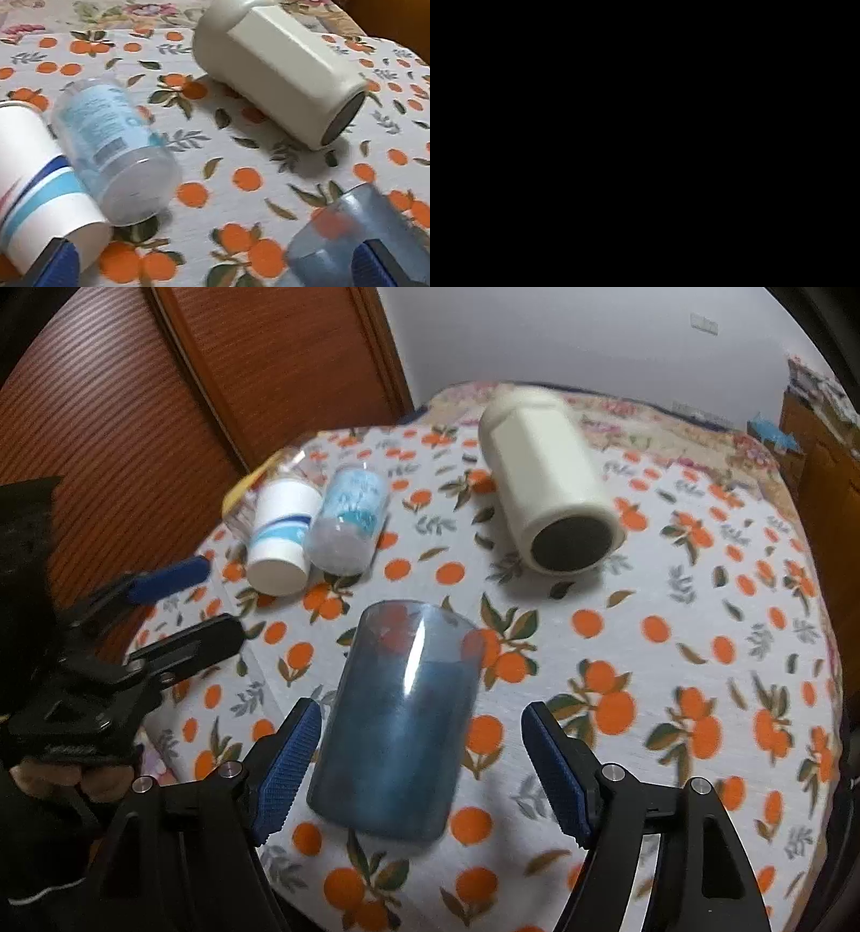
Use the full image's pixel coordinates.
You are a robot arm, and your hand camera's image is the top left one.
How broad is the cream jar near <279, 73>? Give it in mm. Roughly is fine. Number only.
75
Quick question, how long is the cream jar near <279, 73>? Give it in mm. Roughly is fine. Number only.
147
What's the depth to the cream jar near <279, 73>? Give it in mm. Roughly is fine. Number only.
268
